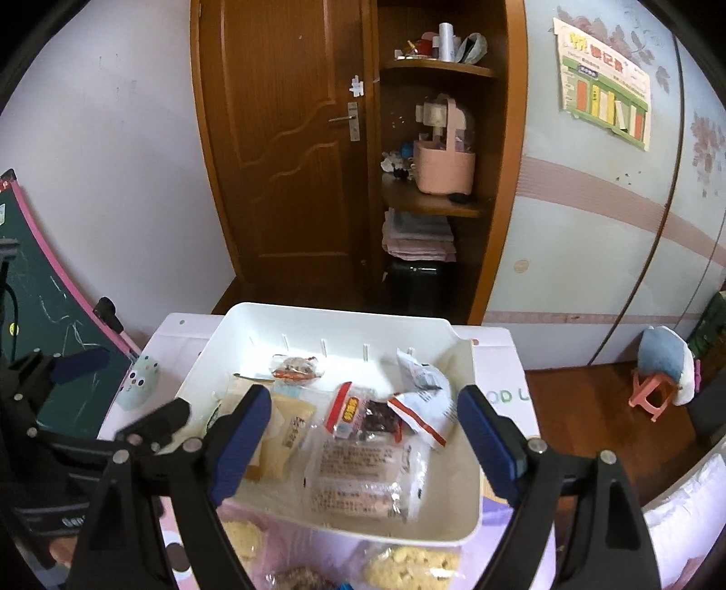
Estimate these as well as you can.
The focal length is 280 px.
Q: I need to know: is the white crumpled bag at pixel (421,390) over 0.18m from the camera?
a: No
b: Yes
A: b
Q: Depth reading at the white plastic bin at pixel (345,317)?
a: 0.34m
b: 0.68m
A: a
Q: distance from camera to the spotted pale-blue pouch at pixel (139,381)?
a: 0.57m
b: 0.23m
c: 0.36m
d: 0.90m
A: c
Q: At what distance from the camera does the red-labelled packet at pixel (350,415) appear?
a: 0.77m
b: 0.30m
c: 0.48m
A: b
Q: Compute the depth of pixel (500,511) in camera coordinates.
a: 0.35m
b: 0.22m
A: b
